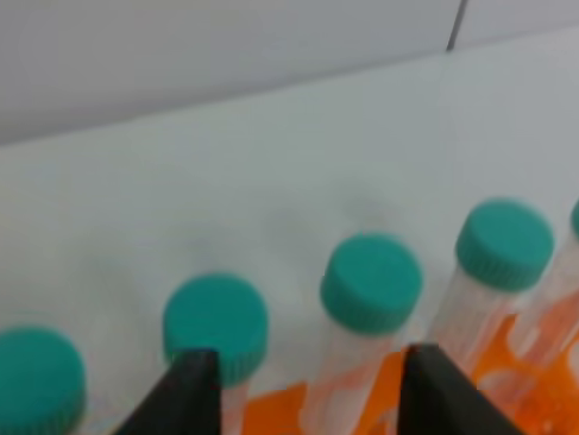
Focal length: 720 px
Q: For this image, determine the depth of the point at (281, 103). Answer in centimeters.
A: 40.6 centimeters
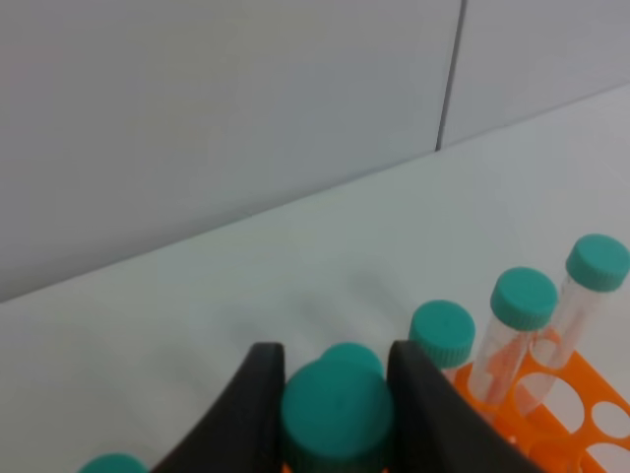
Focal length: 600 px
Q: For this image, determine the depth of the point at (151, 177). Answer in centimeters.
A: 37.0 centimeters
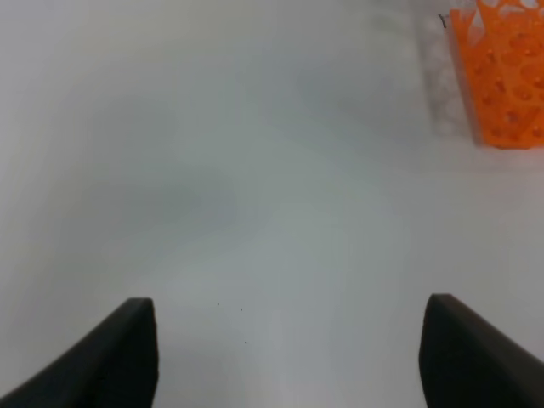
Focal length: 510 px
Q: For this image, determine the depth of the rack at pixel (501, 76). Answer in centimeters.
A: 43.1 centimeters
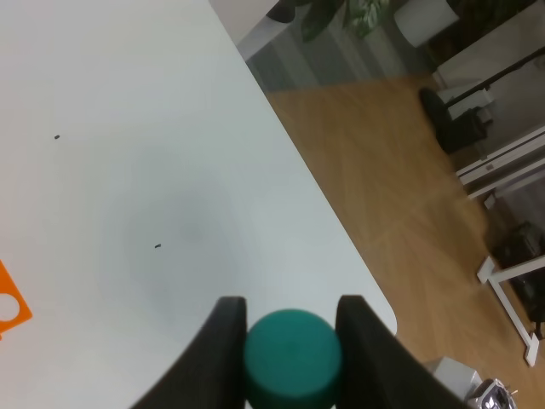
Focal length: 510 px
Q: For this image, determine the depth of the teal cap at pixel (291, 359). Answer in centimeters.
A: 10.3 centimeters
